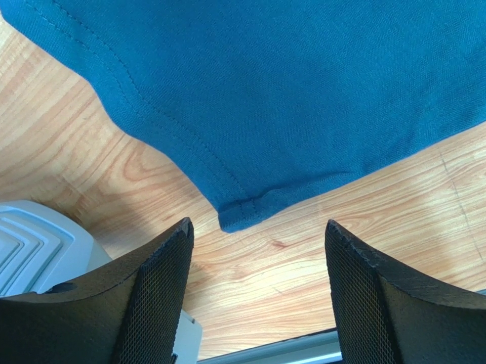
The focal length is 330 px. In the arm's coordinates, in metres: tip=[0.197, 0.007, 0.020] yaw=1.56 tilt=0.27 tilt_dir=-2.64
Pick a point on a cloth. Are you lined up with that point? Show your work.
Cloth: at (289, 92)
Where the gripper would land: (261, 211)
Error right in the image: about 0.009 m
Error up in the image: about 0.058 m
Image right, in the arm's axes = (cos(yaw), sin(yaw)) = (cos(1.56), sin(1.56)) = (0.011, 1.000)
Image up, in the arm's axes = (-sin(yaw), cos(yaw)) = (-1.000, 0.011)
Move = error right * image right + error up * image up = 0.009 * (0.011, 1.000) + 0.058 * (-1.000, 0.011) = (-0.058, 0.010) m
Goal = tip + move = (0.197, 0.007) + (-0.058, 0.010) = (0.139, 0.017) m
Length of the move = sqrt((-0.058)^2 + 0.010^2) = 0.059 m
Lined up (within 0.02 m)? 0.059 >= 0.02, so no
